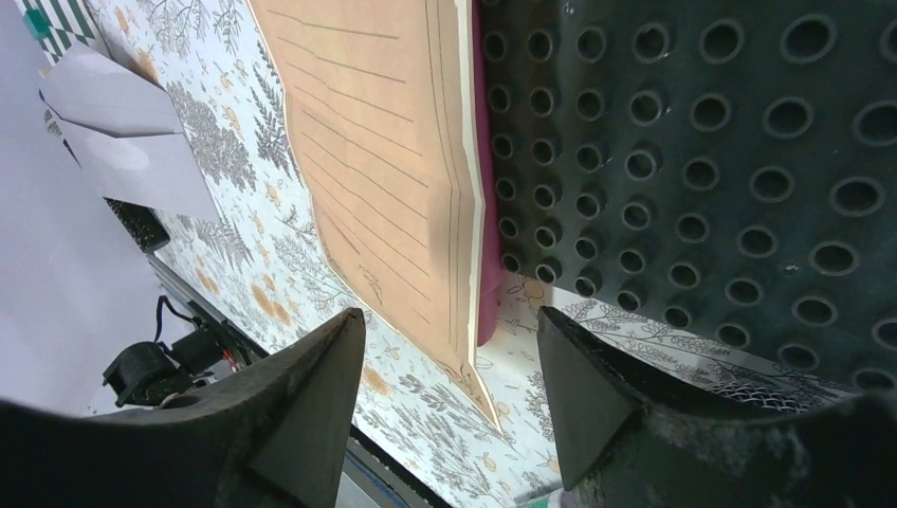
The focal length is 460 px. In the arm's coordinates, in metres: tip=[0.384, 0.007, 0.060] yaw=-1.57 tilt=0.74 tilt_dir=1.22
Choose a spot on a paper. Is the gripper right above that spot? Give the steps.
Paper: at (416, 251)
Where the gripper would land: (526, 253)
Gap right in the image ≈ -0.042 m
Gap up in the image ≈ -0.009 m
Image right, in the arm's axes = (cos(yaw), sin(yaw)) = (cos(-1.57), sin(-1.57)) = (0.001, -1.000)
Image up, in the arm's axes = (-sin(yaw), cos(yaw)) = (1.000, 0.001)
Move = gap right * image right + gap up * image up = -0.042 * (0.001, -1.000) + (-0.009) * (1.000, 0.001) = (-0.009, 0.042) m
New position = tip + move = (0.384, 0.007) + (-0.009, 0.042) = (0.375, 0.049) m
Length of the move = sqrt((-0.009)^2 + 0.042^2) = 0.043 m
Lined up (within 0.02 m)? 0.043 >= 0.02, so no
